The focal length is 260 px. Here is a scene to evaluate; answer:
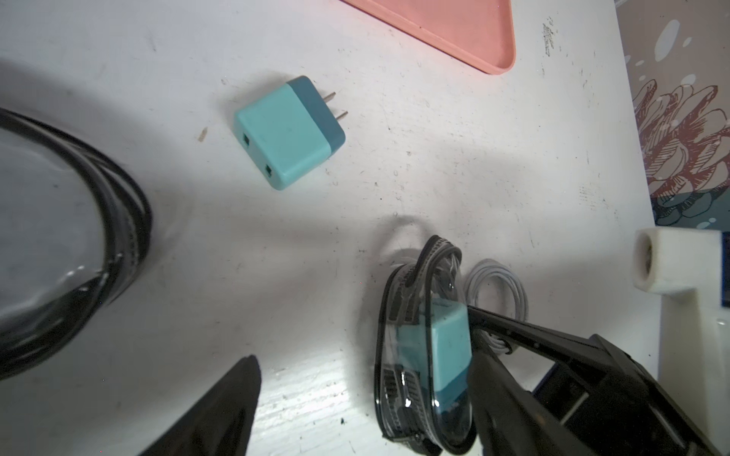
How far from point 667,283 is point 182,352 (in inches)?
9.67

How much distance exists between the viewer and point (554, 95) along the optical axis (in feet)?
1.086

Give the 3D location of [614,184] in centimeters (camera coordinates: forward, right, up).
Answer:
(38.5, 37.8, 5.4)

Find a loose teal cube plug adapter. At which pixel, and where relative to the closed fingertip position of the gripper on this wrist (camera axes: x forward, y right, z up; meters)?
[288, 132], offset (0.035, -0.038, 0.093)

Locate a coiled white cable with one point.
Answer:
(498, 295)

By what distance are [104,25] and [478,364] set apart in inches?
8.43

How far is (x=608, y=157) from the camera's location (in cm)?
38.9

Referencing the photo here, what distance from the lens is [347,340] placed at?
15.8 cm

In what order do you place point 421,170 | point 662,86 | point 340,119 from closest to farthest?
point 340,119 → point 421,170 → point 662,86

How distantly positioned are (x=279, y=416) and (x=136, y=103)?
0.164 metres

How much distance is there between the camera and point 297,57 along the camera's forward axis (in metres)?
0.166

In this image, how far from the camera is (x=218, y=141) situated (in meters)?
0.138

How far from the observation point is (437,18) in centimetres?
23.4

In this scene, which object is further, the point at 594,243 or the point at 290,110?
the point at 594,243

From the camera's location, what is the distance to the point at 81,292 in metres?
0.080

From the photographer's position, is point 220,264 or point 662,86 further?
point 662,86

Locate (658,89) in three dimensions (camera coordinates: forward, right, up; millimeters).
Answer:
(501, 578, 246)

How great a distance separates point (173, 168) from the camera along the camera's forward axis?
12.7 cm

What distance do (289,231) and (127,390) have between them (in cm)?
9.4
